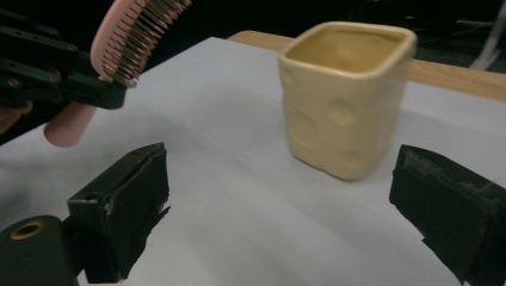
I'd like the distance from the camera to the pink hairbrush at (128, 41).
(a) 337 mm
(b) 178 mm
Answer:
(b)
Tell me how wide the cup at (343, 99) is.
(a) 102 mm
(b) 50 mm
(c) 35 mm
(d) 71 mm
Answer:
(a)
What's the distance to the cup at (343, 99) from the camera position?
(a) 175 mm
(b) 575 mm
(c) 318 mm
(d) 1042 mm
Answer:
(a)
